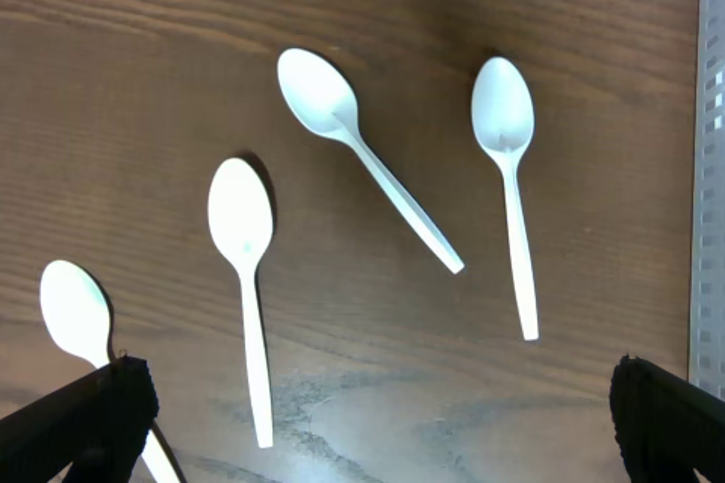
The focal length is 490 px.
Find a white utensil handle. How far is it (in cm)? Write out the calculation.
Position in the image: (407, 208)
Opposite edges: (354, 139), (458, 269)
Span in the image = √((458 − 354)² + (269 − 139)²) = 166 px
Physical span ≈ 10.1 cm
Depth = focal length × physical span ÷ span in the image = 490 × 10.1 ÷ 166 = 29.8 cm
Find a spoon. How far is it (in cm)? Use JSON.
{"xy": [320, 97], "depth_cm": 30.1}
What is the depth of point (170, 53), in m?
0.320
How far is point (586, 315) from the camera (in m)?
0.291
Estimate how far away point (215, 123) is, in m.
0.313
